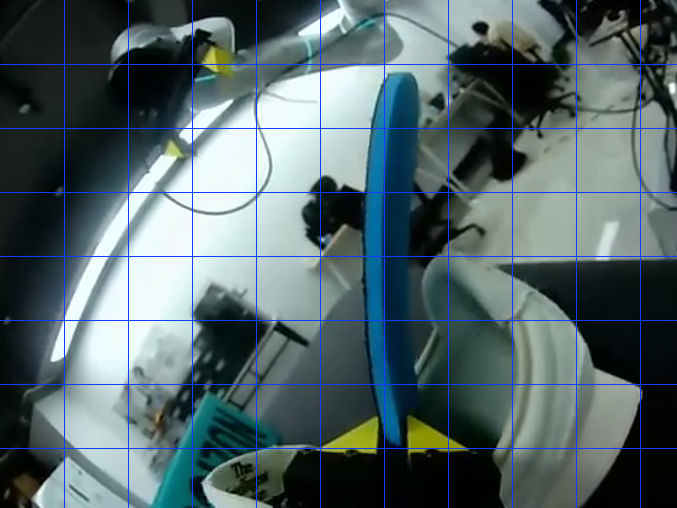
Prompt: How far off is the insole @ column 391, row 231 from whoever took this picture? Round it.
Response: 0.1 meters

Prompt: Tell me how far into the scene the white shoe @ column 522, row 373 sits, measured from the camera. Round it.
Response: 0.1 meters

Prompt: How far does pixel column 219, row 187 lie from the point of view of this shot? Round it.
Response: 3.1 meters

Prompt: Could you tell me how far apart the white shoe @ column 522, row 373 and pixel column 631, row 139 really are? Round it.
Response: 2.1 meters

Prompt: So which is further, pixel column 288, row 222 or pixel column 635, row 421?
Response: pixel column 288, row 222

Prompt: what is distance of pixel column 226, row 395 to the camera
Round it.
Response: 2.4 meters

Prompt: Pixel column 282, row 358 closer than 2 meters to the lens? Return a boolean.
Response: false

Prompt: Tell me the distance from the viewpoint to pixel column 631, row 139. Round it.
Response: 1.2 meters

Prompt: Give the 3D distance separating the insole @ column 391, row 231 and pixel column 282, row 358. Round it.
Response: 3.1 meters

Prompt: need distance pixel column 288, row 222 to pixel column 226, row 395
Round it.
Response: 1.7 meters

